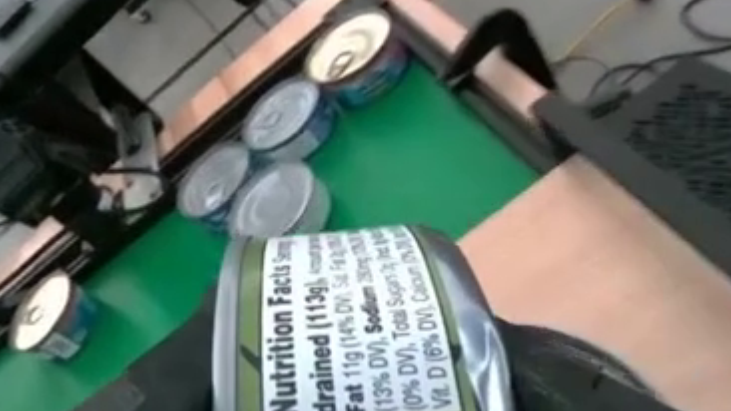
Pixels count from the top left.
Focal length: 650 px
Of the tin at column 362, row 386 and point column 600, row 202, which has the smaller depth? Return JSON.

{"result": "tin at column 362, row 386"}

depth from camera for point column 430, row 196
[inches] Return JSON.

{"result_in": 19.0}

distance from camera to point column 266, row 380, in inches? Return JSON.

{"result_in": 3.1}

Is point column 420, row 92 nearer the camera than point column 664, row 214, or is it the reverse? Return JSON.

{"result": "point column 664, row 214"}

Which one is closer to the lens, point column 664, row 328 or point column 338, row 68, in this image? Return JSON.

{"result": "point column 664, row 328"}

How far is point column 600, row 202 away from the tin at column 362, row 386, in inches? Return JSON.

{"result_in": 6.9}

